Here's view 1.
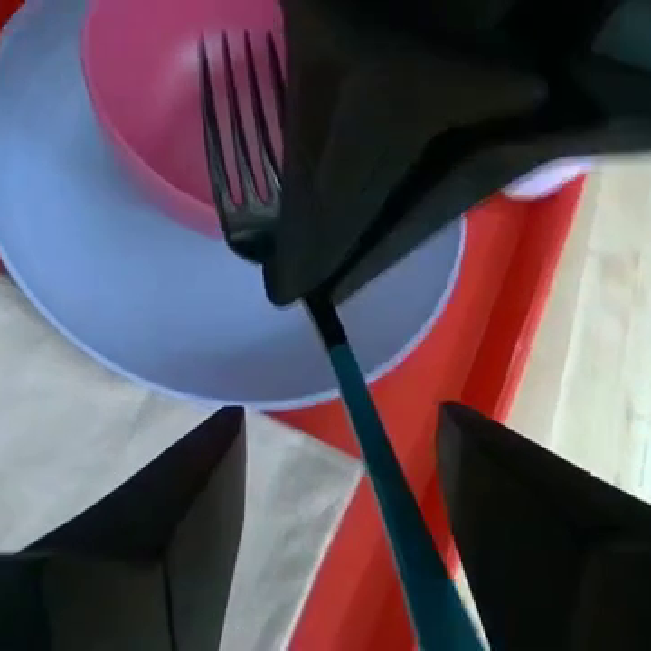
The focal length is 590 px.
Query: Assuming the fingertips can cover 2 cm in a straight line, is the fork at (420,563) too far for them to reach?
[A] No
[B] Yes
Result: B
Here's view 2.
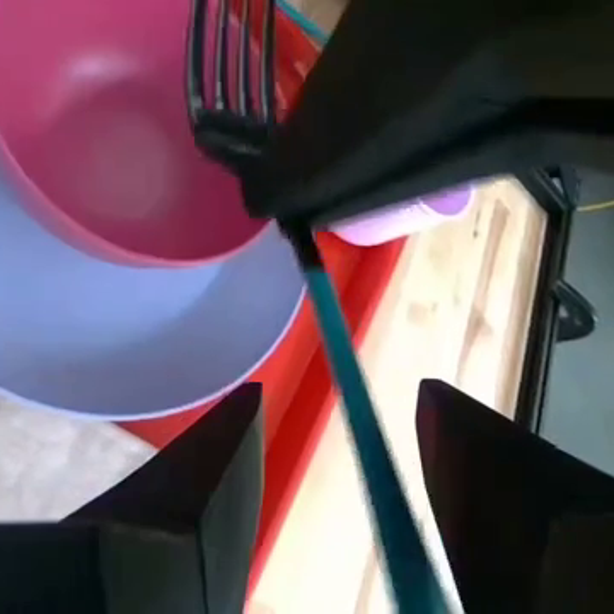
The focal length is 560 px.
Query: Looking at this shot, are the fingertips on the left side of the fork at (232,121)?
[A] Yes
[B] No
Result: B
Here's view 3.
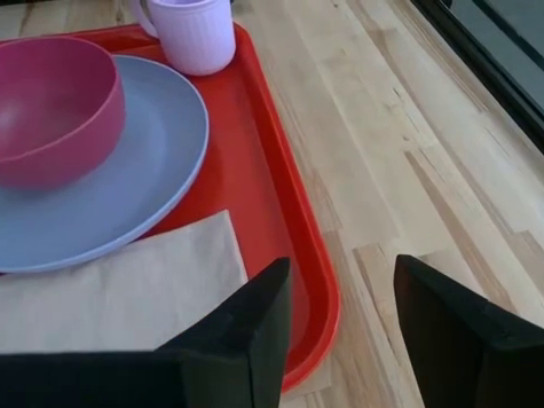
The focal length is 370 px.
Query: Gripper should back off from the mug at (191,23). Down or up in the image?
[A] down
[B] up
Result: A
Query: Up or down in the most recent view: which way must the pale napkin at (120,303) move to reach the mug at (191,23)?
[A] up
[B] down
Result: A
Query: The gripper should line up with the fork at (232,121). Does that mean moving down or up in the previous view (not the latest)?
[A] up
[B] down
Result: A
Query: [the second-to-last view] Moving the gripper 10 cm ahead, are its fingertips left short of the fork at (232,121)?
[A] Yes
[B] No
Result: B
